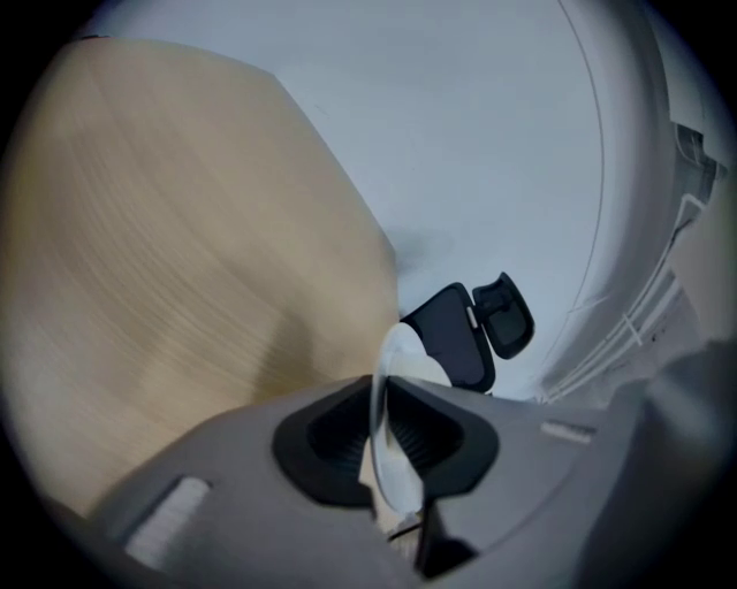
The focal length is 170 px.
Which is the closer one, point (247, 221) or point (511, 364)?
point (247, 221)

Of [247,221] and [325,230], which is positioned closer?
[247,221]

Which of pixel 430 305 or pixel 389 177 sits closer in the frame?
pixel 389 177

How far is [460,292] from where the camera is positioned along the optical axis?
0.706 meters

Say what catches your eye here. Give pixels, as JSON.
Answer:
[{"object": "plate", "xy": [397, 368]}]

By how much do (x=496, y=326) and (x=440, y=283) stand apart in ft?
1.531

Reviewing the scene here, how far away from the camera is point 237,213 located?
0.183m

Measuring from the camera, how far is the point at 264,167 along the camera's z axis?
0.782ft

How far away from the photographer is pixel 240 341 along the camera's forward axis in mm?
149

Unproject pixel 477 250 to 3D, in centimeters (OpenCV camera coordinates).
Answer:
(53.6, -22.2, 79.6)

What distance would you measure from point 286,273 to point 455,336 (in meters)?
0.626

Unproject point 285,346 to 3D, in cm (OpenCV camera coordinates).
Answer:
(-10.6, 6.5, 19.5)

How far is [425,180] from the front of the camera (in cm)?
59.6

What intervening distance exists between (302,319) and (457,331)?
595 mm

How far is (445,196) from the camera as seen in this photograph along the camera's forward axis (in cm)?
63.4

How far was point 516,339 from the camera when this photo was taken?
0.461 meters

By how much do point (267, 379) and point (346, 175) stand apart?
686mm

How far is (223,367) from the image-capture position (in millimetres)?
127
